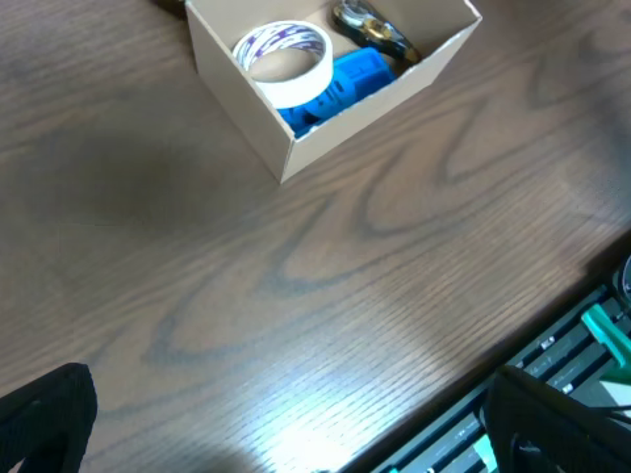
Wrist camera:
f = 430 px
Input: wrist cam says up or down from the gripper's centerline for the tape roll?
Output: Up
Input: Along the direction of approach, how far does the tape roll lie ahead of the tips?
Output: About 14.9 in
